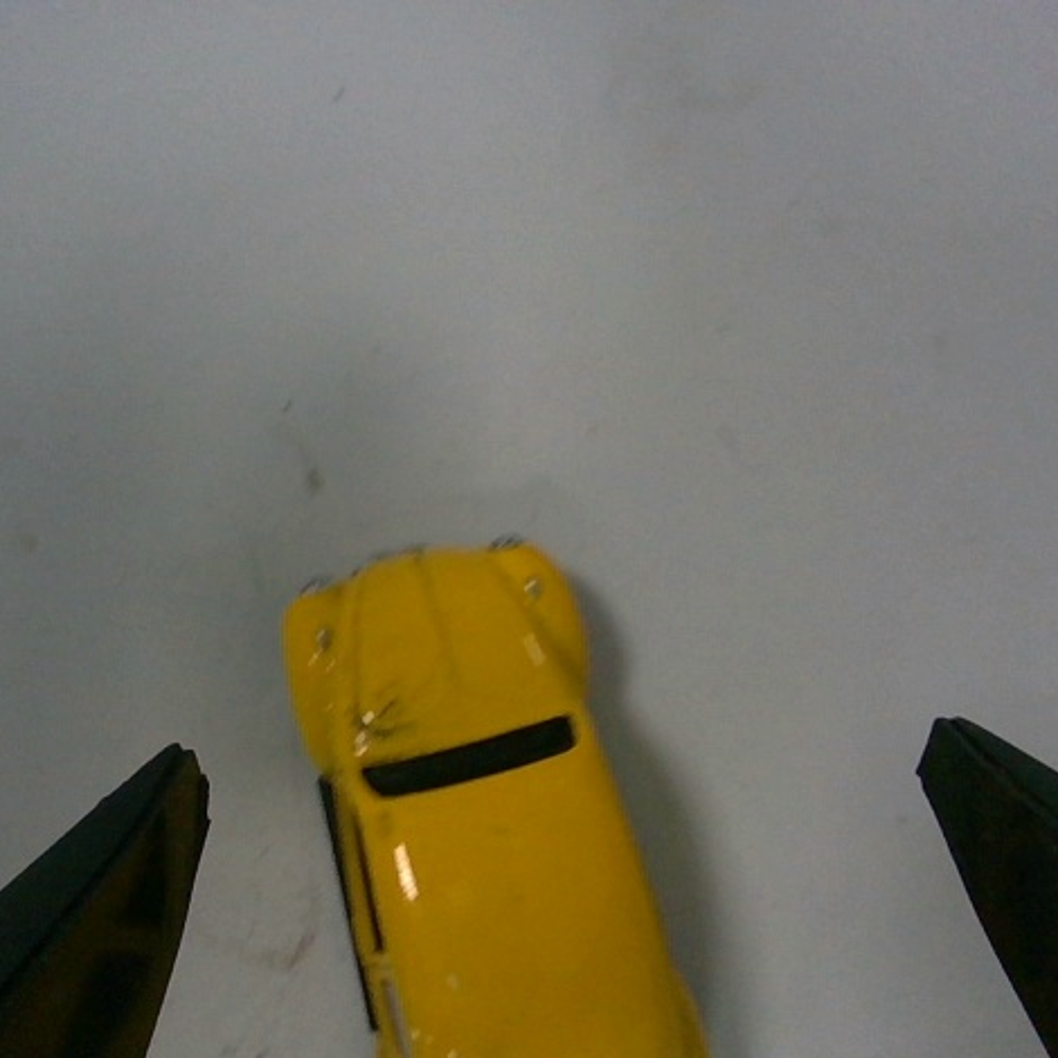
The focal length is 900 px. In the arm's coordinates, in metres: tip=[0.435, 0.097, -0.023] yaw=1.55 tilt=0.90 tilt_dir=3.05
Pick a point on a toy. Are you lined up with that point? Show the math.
Toy: pixel (509, 946)
Where the gripper would land if it went straight down: (492, 779)
Gap right in the picture ≈ 0.001 m
Gap up in the picture ≈ -0.021 m
Picture right, in the arm's axes = (cos(yaw), sin(yaw)) = (cos(1.55), sin(1.55)) = (0.021, 1.000)
Picture up, in the arm's axes = (-sin(yaw), cos(yaw)) = (-1.000, 0.021)
Move = gap right * picture right + gap up * picture up = 0.001 * (0.021, 1.000) + (-0.021) * (-1.000, 0.021) = (0.021, 0.001) m
Target = tip + move = (0.435, 0.097) + (0.021, 0.001) = (0.456, 0.098) m
Distance to move = sqrt(0.021^2 + 0.001^2) = 0.021 m
Lined up (within 0.02 m)? 0.021 >= 0.02, so no
